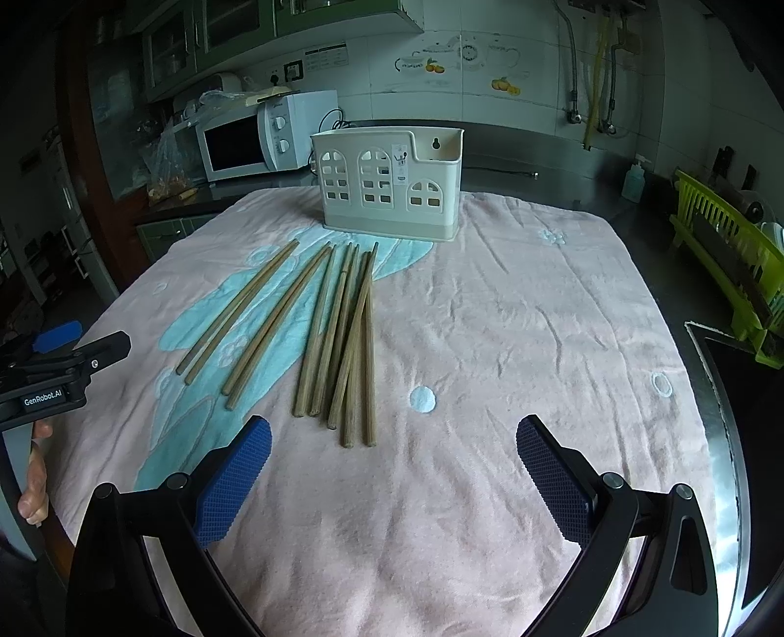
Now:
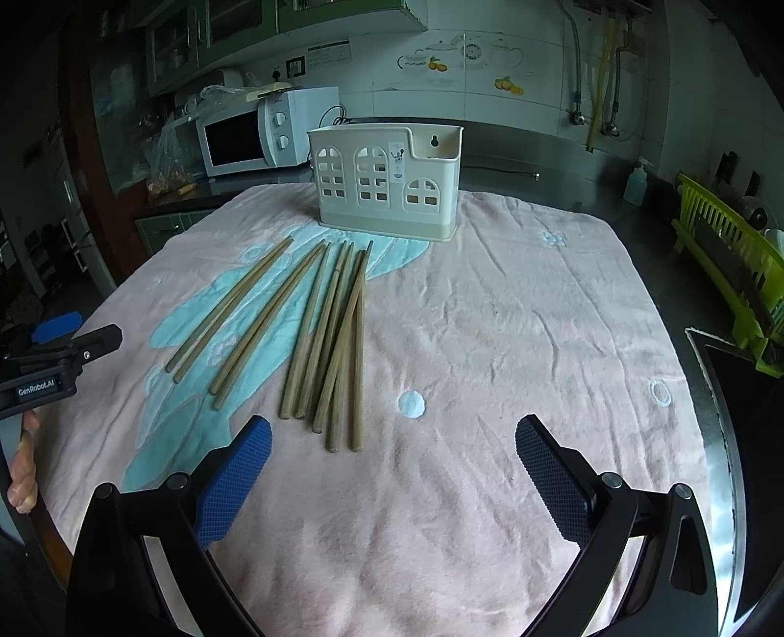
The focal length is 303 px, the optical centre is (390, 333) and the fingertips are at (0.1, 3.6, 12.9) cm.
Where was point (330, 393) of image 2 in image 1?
[343, 390]
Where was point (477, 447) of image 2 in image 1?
[488, 438]
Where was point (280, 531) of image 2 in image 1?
[298, 526]
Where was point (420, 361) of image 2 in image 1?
[429, 357]
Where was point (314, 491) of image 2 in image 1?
[331, 485]
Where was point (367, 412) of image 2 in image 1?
[380, 408]
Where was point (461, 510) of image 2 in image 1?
[474, 499]
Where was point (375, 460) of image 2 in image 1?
[389, 454]
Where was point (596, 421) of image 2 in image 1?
[600, 412]
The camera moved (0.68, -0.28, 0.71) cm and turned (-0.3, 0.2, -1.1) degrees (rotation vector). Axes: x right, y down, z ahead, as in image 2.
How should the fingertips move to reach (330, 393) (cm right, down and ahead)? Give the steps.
In image 1: (343, 390)
Lens distortion: too large to triangulate
Depth ≈ 20.3 cm
Right of the camera ≈ -4.2 cm
Down from the camera ≈ 4.1 cm
Offset = (right, down, depth) - fingertips = (-4.2, 4.1, 20.3) - (0.1, 3.6, 12.9) = (-4.3, 0.5, 7.4) cm
Between the fingers? no
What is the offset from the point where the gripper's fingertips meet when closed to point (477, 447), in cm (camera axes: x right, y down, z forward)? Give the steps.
In image 1: (488, 438)
Lens distortion: small
Without the rotation = (488, 438) rotated by (0.3, -0.2, 1.1) degrees = (485, 438)
Shift in y = 438 - 447 = -9 px, too small to triangulate
Depth ≈ 17.8 cm
Right of the camera ≈ 5.6 cm
Down from the camera ≈ 7.3 cm
Offset = (right, down, depth) - fingertips = (5.6, 7.3, 17.8) - (0.1, 3.6, 12.9) = (5.5, 3.7, 4.9) cm
Between the fingers? no
